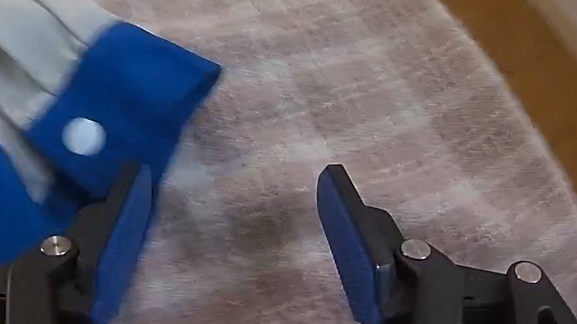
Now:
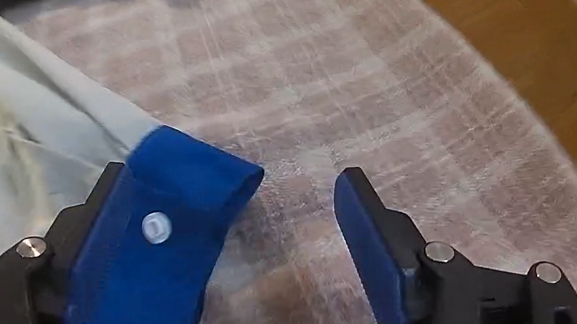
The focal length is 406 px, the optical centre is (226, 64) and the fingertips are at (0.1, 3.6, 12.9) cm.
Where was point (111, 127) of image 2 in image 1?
[67, 19]
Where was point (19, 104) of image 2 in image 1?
out of view
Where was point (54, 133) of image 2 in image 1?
[8, 26]
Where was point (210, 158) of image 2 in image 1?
[168, 52]
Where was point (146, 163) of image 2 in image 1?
[100, 55]
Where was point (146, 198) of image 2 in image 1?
[95, 93]
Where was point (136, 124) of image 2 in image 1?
[93, 17]
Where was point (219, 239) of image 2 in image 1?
[173, 135]
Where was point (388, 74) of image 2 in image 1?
[345, 1]
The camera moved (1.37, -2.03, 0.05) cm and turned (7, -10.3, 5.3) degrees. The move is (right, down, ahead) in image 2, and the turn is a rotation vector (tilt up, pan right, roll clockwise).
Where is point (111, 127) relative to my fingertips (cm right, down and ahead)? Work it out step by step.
In image 1: (67, 19)
Lens distortion: too large to triangulate
Estimated depth ≈ 16.7 cm
Right of the camera ≈ -4.9 cm
Down from the camera ≈ 2.7 cm
Offset = (right, down, depth) − fingertips = (-4.9, 2.7, 16.7) − (0.1, 3.6, 12.9) = (-5.0, -0.9, 3.8) cm
Would closing now pinch that exact spot? no
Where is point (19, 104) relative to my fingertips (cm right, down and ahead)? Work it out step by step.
In image 1: out of view, so can't triangulate
Estimated depth ≈ 17.7 cm
Right of the camera ≈ -10.0 cm
Down from the camera ≈ 1.9 cm
Offset = (right, down, depth) − fingertips = (-10.0, 1.9, 17.7) − (0.1, 3.6, 12.9) = (-10.1, -1.7, 4.8) cm
Would closing now pinch that exact spot? no
